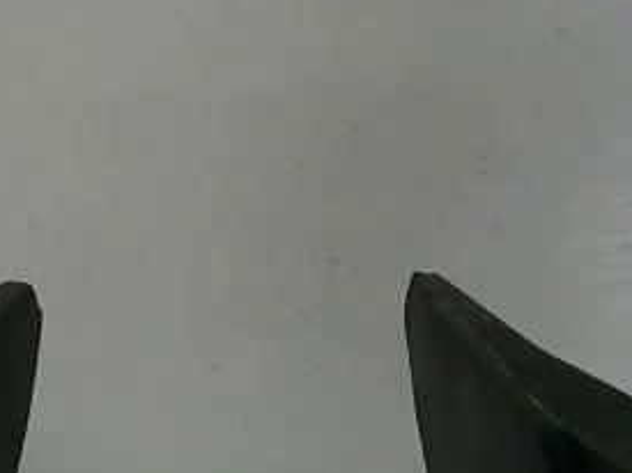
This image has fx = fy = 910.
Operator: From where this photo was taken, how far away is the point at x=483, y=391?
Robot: 10.4 cm
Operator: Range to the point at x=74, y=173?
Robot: 33.5 cm
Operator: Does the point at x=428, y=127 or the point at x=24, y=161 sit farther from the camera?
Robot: the point at x=24, y=161
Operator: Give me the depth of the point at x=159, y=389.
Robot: 30.4 cm
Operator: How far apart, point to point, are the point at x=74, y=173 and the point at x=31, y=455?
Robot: 10.3 cm
